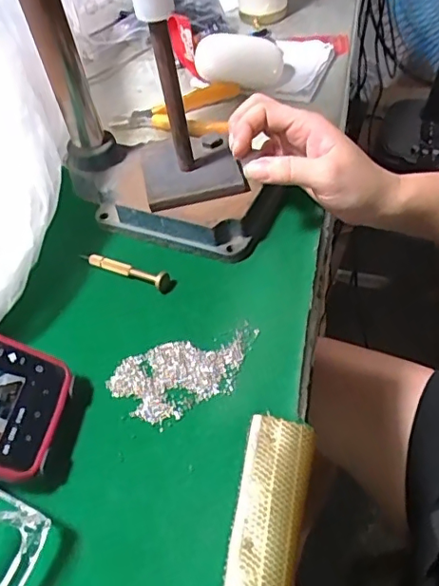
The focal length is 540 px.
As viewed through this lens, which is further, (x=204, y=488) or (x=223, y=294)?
(x=223, y=294)

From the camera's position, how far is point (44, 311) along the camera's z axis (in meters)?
0.436

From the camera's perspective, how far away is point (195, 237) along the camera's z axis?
1.451 ft

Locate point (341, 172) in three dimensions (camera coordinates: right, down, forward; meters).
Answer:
(0.086, -0.085, 0.375)

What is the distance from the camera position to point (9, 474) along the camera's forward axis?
1.039 feet

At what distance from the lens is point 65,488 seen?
1.101 feet

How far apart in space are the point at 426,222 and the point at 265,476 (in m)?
0.235

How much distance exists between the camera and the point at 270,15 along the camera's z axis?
0.727 meters

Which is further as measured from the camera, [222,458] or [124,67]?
[124,67]

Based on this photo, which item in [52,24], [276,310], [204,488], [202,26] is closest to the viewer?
[204,488]

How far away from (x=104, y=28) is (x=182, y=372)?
0.551 metres

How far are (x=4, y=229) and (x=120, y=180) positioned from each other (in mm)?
196

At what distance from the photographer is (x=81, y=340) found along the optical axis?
1.340ft

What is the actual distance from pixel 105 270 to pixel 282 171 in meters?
0.167

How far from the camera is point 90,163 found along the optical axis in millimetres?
491

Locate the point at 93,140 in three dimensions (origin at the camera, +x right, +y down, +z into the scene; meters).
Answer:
(-0.117, -0.143, 0.509)

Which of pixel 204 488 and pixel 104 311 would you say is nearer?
pixel 204 488

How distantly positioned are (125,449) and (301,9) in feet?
2.147

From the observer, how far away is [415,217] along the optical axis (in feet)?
1.346

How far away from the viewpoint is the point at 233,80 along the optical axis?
1.994 ft

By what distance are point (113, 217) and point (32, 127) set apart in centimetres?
9.8

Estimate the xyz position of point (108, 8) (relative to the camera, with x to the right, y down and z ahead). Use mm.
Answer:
(-147, -380, 725)

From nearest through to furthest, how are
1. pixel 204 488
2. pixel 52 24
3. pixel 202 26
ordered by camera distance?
pixel 204 488 → pixel 52 24 → pixel 202 26
